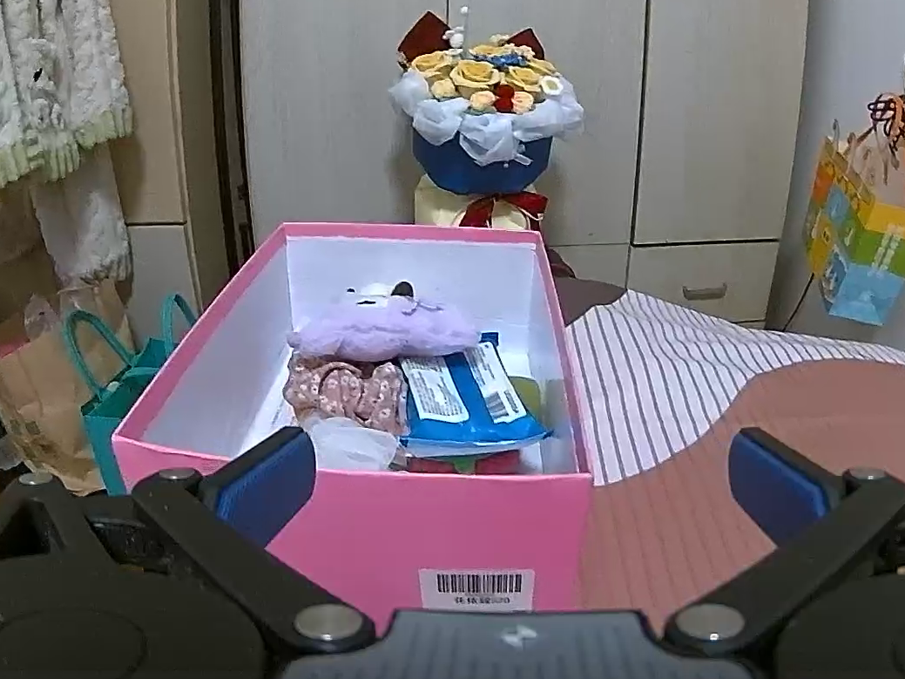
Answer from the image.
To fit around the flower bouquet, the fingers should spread 26.2 cm.
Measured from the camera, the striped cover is 50.8 cm away.
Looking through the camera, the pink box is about 24.6 cm away.
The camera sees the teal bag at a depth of 93.0 cm.
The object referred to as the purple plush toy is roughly 10.4 cm long.
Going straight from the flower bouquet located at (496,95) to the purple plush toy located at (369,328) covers 53.6 cm.
